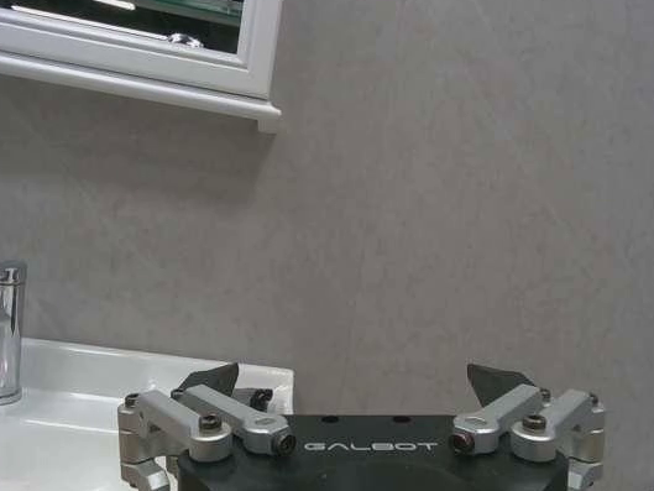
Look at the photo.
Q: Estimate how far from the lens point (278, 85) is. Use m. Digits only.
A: 0.722
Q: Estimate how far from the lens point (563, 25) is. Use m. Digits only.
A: 0.746
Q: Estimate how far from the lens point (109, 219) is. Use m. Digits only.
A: 0.702
